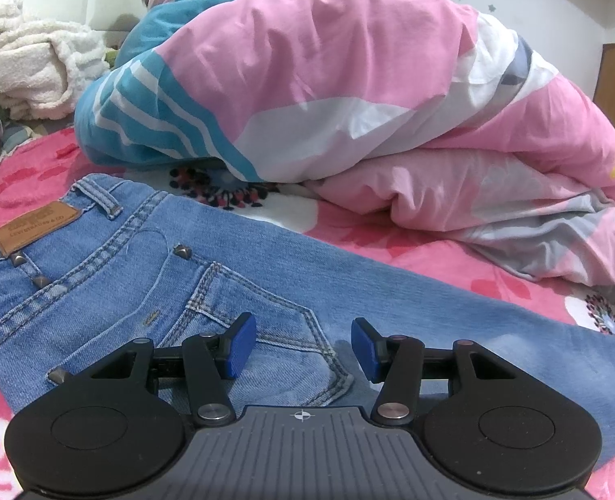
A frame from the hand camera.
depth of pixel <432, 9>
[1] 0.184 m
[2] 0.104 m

[1]

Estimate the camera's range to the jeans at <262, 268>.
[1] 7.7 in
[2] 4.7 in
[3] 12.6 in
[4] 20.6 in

[1]

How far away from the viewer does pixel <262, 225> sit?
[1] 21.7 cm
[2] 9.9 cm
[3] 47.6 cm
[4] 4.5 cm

[1]

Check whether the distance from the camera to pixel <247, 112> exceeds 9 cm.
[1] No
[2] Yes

[2]

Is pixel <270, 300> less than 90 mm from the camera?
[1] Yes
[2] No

[2]

